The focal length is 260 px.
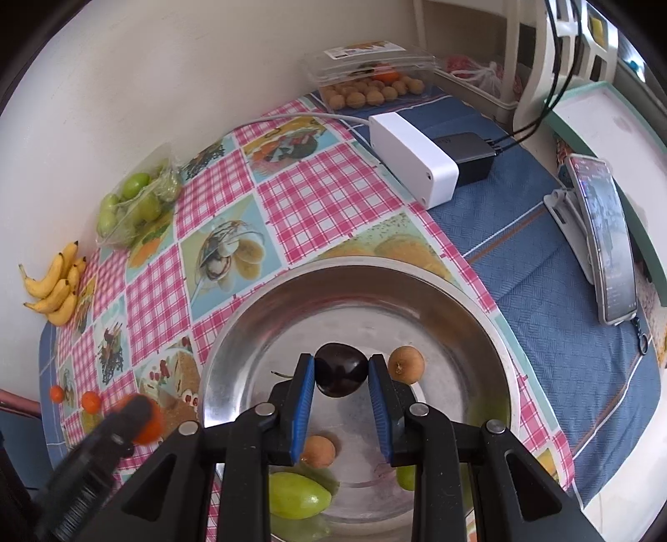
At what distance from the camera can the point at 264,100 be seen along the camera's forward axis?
335mm

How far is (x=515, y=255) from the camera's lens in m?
0.189

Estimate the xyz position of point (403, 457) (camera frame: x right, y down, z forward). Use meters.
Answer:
(0.020, 0.050, 0.065)

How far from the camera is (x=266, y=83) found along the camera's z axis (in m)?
0.310

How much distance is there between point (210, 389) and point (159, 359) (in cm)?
11.2

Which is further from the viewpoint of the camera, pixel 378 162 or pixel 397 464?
pixel 378 162

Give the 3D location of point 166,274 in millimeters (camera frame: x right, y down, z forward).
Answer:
(-217, -24, 269)

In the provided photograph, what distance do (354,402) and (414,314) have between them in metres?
0.080

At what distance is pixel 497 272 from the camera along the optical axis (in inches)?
7.41

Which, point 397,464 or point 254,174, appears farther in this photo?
point 254,174

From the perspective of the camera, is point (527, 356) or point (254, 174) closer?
point (527, 356)

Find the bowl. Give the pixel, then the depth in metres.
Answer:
(334,274), 0.189 metres

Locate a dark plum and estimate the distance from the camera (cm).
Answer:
[340, 369], 11.7 cm

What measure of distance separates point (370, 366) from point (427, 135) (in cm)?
28.5

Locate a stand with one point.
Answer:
[571,228]

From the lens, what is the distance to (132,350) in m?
0.246

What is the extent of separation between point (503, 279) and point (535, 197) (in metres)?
0.120

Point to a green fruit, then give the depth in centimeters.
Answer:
(296, 495), 13.5 centimeters

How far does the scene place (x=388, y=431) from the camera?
0.073 meters

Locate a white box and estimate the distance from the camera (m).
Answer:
(412, 154), 0.192 m

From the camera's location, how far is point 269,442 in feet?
0.225

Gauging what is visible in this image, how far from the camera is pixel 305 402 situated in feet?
0.301
